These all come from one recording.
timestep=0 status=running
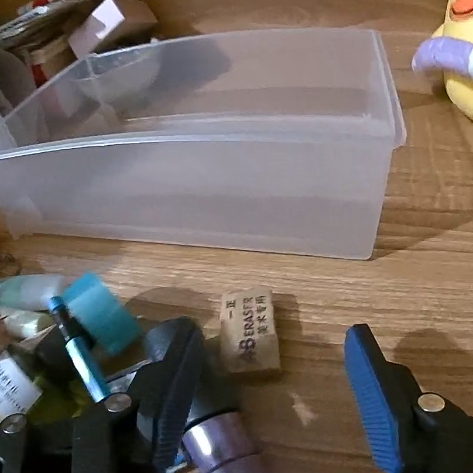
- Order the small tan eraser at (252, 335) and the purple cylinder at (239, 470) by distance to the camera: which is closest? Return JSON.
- {"value": "purple cylinder"}
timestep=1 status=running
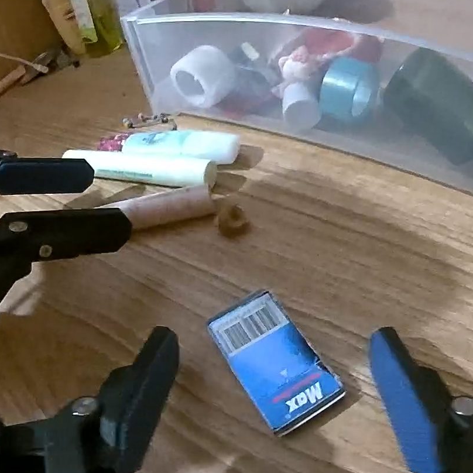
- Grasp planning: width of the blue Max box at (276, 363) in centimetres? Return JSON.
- {"value_cm": 2.7}
